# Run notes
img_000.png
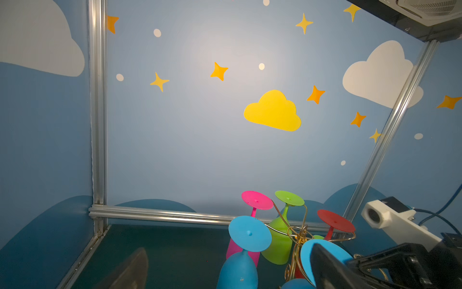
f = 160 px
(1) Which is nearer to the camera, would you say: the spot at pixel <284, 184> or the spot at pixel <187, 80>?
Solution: spot at pixel <187, 80>
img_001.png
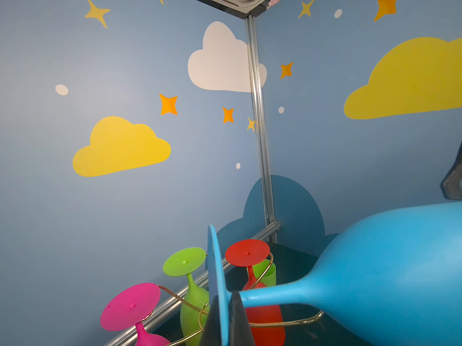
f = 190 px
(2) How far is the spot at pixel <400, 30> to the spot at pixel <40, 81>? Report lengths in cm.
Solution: 86.6
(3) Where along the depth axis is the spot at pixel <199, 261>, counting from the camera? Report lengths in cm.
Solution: 31.2
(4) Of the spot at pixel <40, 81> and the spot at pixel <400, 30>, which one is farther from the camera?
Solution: spot at pixel <400, 30>
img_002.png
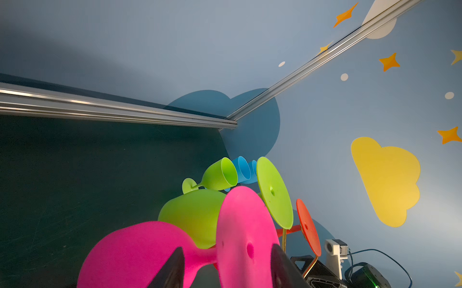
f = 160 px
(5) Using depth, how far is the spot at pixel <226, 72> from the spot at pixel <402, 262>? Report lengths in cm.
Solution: 95.1
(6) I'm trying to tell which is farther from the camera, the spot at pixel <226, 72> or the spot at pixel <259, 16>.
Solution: spot at pixel <226, 72>
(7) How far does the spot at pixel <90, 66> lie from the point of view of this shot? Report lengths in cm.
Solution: 26.8
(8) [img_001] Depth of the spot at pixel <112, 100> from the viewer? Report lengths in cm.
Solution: 49.2
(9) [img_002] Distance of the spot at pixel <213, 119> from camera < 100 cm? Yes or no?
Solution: Yes.
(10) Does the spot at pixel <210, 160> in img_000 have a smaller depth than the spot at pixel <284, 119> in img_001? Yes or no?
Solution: Yes.
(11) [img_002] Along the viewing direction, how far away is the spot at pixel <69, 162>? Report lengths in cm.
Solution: 31.5
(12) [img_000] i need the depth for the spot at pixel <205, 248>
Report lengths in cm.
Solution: 63.7
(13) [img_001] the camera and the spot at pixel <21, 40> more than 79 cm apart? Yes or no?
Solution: No.
